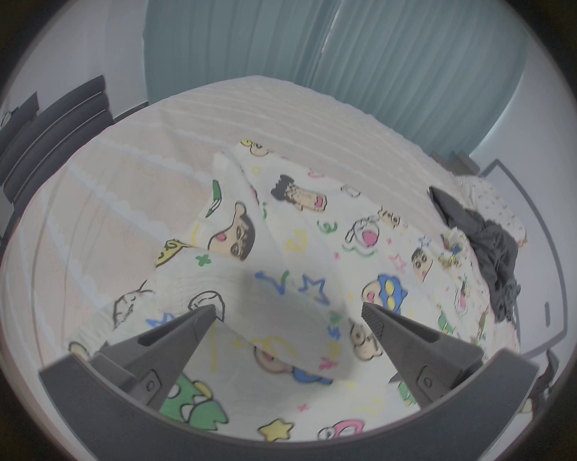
What is the distance between the camera and the spot at pixel x=407, y=189 in mm? A rough figure will do. Answer in JSON.
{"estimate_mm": 296}
Tell which is farther away: the spot at pixel x=248, y=218 or the spot at pixel x=195, y=141. Answer in JSON.
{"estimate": "spot at pixel x=195, y=141"}
Camera-to-spot at pixel x=367, y=305 range in mm? A rough figure will do. Answer in JSON.
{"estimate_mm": 89}
depth from camera for the spot at pixel x=310, y=340
In mm, please. A rough figure will do. Answer in JSON.
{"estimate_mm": 93}
Depth estimate for the spot at pixel x=427, y=194, please. In mm, please. A rough figure will do. Answer in JSON.
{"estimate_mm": 334}
Give the depth of the spot at pixel x=323, y=160 relative to the camera. In mm, please. A rough figure will do. Answer in JSON.
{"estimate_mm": 245}
